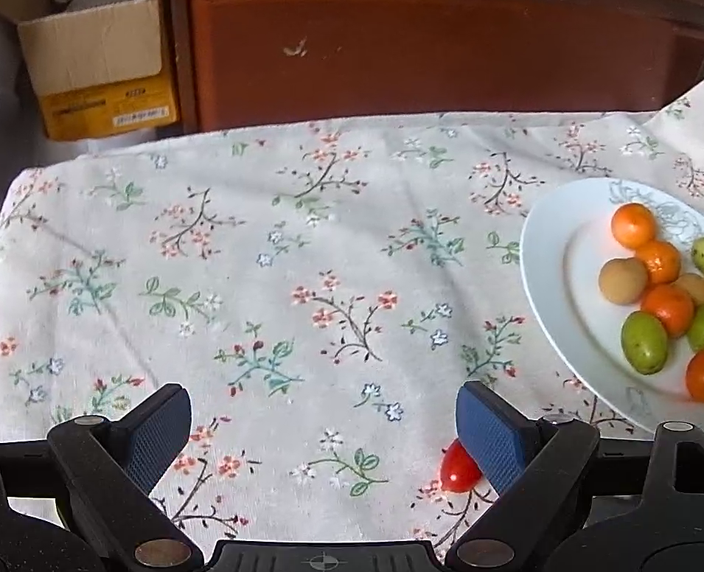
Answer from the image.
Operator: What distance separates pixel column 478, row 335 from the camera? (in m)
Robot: About 0.283 metres
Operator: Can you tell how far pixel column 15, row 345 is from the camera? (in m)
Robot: About 0.244 metres
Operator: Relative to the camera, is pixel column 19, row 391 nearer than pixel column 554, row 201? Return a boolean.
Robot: True
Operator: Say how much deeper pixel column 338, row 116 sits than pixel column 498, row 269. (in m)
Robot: About 0.051 metres
